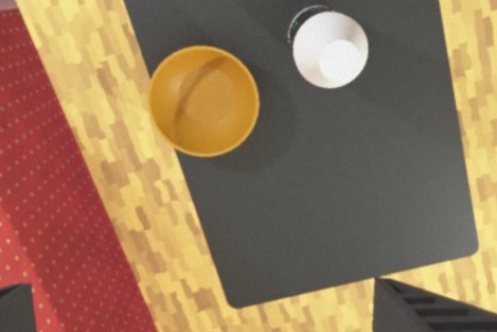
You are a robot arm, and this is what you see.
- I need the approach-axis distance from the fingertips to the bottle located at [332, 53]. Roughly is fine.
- Close to 29cm.
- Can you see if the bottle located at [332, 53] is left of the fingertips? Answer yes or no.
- No.
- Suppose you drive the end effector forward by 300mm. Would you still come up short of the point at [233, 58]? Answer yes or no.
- Yes.
